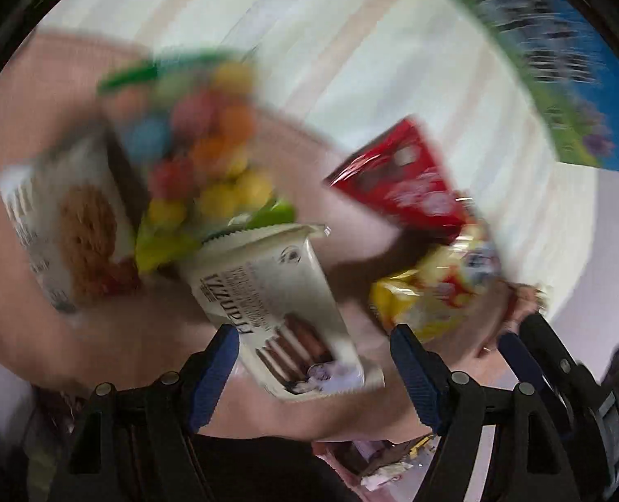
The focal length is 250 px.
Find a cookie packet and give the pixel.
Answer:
(66, 226)

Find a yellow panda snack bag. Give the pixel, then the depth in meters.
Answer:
(434, 292), 0.125 meters

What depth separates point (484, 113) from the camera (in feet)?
0.310

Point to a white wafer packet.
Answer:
[279, 304]

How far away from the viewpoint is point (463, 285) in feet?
0.415

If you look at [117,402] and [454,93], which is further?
[454,93]

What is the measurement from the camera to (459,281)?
0.125 metres

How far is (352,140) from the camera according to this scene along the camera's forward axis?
0.091m

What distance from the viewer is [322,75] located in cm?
7.6

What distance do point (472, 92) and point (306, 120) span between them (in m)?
0.091

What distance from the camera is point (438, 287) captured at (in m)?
0.124

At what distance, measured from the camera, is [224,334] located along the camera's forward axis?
0.315ft

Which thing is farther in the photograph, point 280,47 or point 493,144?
point 493,144

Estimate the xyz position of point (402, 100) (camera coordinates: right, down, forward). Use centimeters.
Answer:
(3.7, -6.2, 8.4)

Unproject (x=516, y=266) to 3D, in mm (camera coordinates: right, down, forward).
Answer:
(157, 10, 143)

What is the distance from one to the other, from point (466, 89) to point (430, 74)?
0.026 meters

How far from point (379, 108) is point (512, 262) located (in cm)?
14.7

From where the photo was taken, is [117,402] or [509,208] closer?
[117,402]

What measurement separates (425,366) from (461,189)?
0.087 m

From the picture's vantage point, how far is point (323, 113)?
0.085 metres

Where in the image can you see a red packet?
(397, 182)
